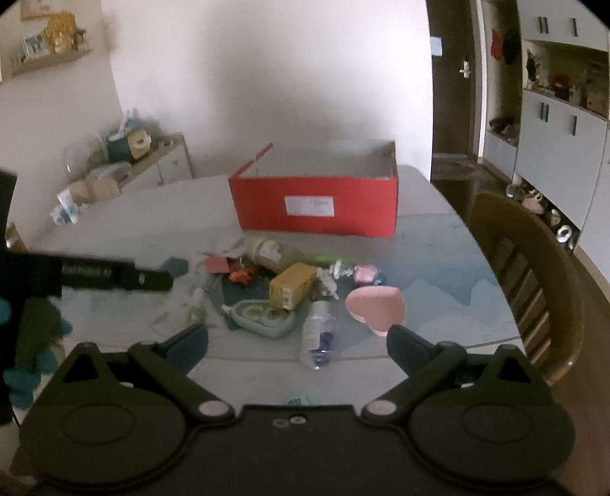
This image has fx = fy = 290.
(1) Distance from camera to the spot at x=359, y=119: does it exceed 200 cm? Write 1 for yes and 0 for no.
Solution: 0
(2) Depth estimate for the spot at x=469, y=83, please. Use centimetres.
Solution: About 207.9 cm.
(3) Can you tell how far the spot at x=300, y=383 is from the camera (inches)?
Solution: Depth: 10.3 in.
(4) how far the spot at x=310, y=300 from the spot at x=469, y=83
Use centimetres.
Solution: Estimated: 304.6 cm.
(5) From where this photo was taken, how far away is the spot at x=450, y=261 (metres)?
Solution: It's 0.376 m away.
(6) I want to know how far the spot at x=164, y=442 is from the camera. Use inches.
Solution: About 1.8 in.
